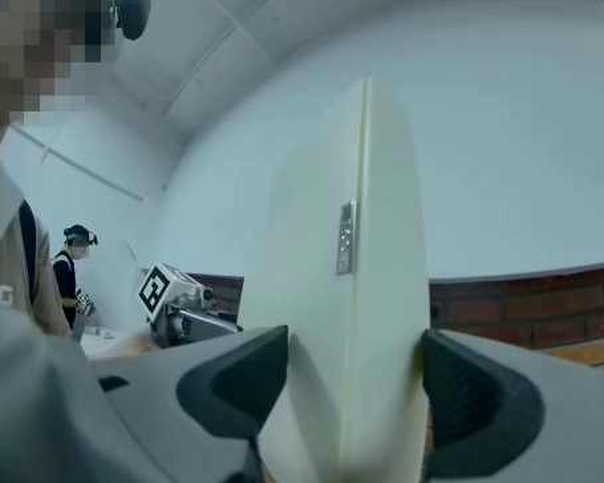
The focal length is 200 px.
### Is the camera closer to the surface at (309, 191) than to the surface at (466, 178)? Reply YES or NO.
YES

### What's the camera's distance to the surface at (345, 143), in metres?
0.107 meters

### Say which is more distant from the camera: the surface at (517, 93) or the surface at (390, 157).
the surface at (517, 93)

### Quick one: depth of the surface at (412, 275), in metres?
0.088 meters

### Estimate how far from the lens the surface at (251, 98) is. Use metres.
1.303 meters

### What distance is there between the surface at (466, 178) and the surface at (345, 143), in metres?
0.293 meters

